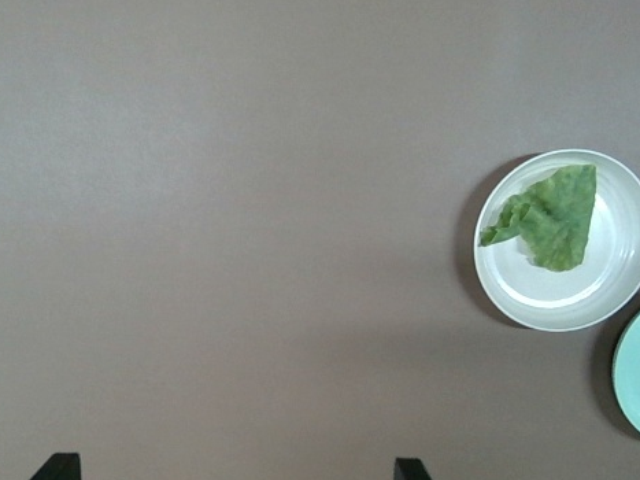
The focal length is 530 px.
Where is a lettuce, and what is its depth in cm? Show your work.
Location: (550, 216)
Edges: (503, 205), (590, 221)
Size in the image = √((590 - 503)² + (221 - 205)²) = 88 px
Physical size ≈ 9.3 cm
Distance from the camera = focal length × physical size / size in the image = 530 × 9.3 / 88 = 56.0 cm
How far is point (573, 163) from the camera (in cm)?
56.6
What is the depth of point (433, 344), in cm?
61.5
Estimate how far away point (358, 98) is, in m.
0.572
